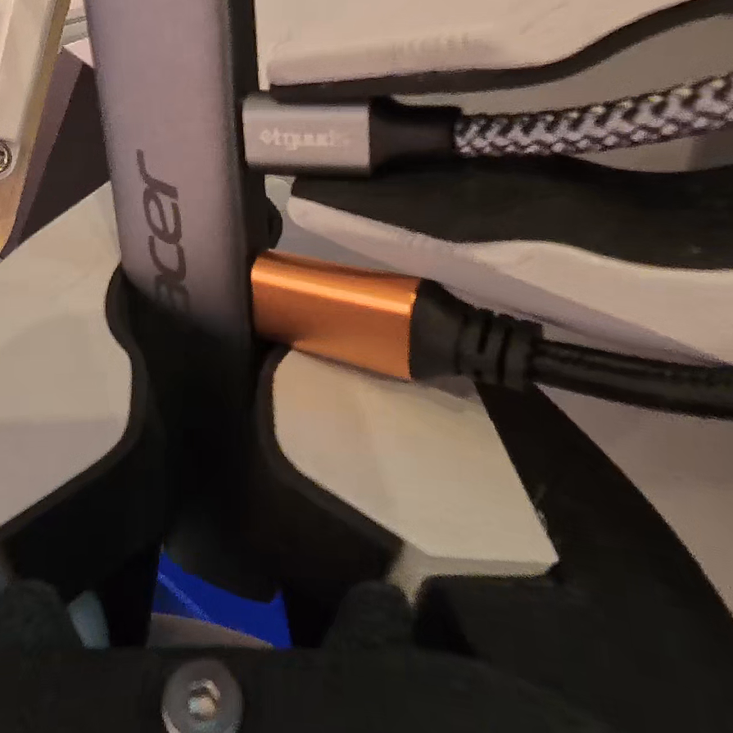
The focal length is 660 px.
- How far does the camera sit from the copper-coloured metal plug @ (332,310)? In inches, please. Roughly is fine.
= 3
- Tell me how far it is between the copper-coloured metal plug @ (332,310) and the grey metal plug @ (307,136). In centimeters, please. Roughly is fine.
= 2
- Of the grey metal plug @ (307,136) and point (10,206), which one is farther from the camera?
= point (10,206)
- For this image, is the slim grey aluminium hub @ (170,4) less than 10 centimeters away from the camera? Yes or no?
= yes
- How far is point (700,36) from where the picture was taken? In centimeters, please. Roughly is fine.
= 27
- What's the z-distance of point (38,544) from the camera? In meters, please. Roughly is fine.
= 0.06
